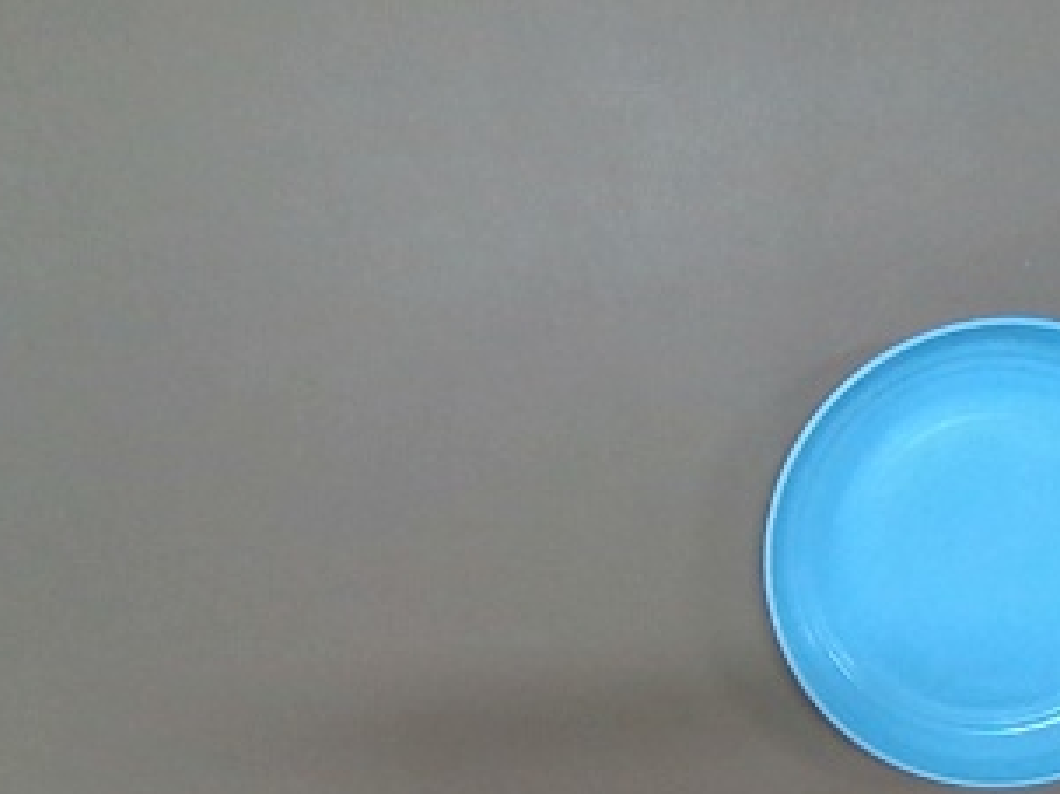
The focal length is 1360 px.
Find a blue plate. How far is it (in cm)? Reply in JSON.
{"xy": [1002, 529], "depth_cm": 57.5}
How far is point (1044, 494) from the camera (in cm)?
57.3
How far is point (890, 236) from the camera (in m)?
0.56
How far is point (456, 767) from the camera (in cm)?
60.1
